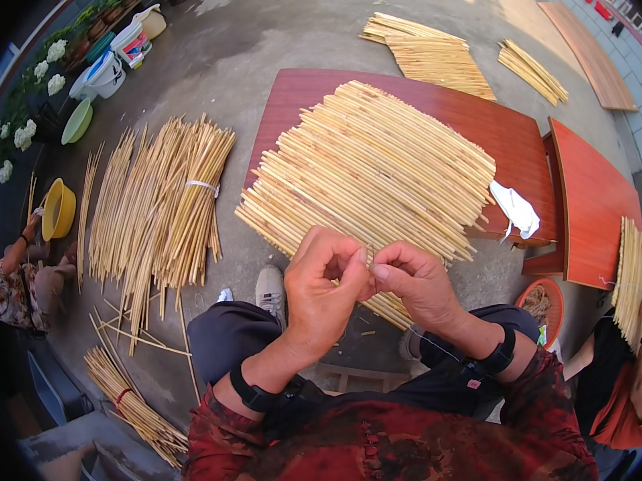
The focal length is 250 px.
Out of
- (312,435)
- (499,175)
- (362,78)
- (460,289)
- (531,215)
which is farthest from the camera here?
(460,289)

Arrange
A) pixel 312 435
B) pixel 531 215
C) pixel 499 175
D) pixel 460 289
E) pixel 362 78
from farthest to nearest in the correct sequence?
pixel 460 289
pixel 362 78
pixel 499 175
pixel 531 215
pixel 312 435

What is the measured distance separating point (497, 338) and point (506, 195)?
46.2 centimetres

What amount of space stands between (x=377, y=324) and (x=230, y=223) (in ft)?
1.823

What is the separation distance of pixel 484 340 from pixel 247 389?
27.0 centimetres

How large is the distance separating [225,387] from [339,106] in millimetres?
625

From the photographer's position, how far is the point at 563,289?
622mm

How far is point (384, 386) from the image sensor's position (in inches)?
23.98

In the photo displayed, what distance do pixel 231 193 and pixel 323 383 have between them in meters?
0.678

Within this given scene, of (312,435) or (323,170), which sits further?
(323,170)

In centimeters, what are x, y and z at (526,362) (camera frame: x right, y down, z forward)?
(25.9, 15.8, 20.3)

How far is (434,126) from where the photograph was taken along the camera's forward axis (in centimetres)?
52.7

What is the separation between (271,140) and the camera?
1.841 ft

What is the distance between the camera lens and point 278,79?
1.999 feet

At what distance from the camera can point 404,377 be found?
626mm

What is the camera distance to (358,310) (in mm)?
695

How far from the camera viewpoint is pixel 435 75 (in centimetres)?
76.1

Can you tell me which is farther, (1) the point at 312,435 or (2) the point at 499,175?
(2) the point at 499,175

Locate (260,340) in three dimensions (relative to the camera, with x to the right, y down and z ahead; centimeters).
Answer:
(-8.3, 13.6, 31.0)

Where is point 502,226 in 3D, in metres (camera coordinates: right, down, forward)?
(0.456, -0.035, 0.499)

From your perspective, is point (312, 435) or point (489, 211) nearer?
point (312, 435)

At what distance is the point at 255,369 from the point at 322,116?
55.8 cm

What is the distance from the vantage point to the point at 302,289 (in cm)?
19.8
